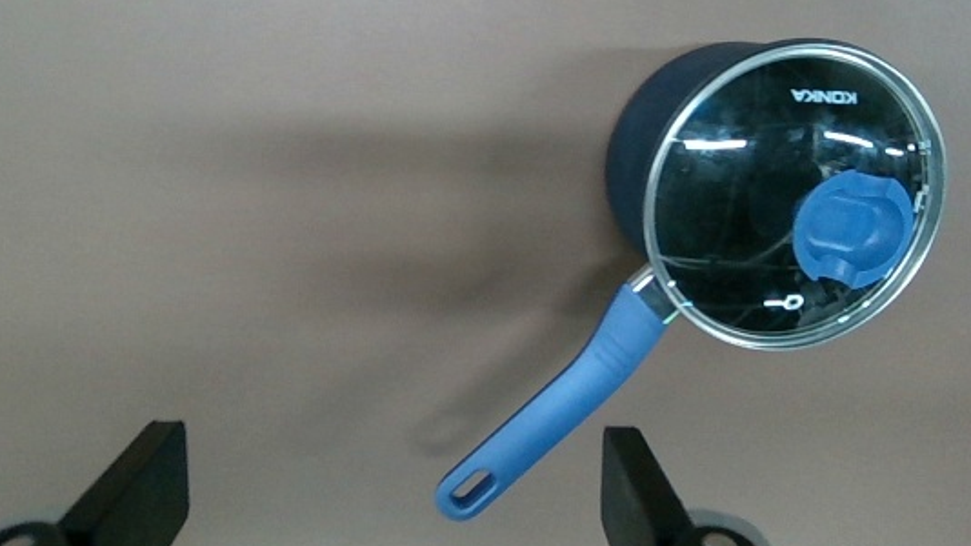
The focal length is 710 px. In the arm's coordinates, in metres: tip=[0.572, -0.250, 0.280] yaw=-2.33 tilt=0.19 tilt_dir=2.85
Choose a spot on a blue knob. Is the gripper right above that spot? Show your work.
Blue knob: pixel (855, 219)
Going straight down, the gripper lands at: (384, 154)
Error right in the picture ≈ 0.225 m
Error up in the picture ≈ -0.011 m
Picture right, in the arm's axes = (cos(yaw), sin(yaw)) = (cos(-2.33), sin(-2.33)) = (-0.688, -0.725)
Picture up, in the arm's axes = (-sin(yaw), cos(yaw)) = (0.725, -0.688)
Move = error right * picture right + error up * picture up = 0.225 * (-0.688, -0.725) + (-0.011) * (0.725, -0.688) = (-0.163, -0.156) m
New position = tip + move = (0.572, -0.250) + (-0.163, -0.156) = (0.409, -0.406) m
Distance to move = sqrt((-0.163)^2 + (-0.156)^2) = 0.226 m
Lined up (within 0.02 m)? 0.226 >= 0.02, so no
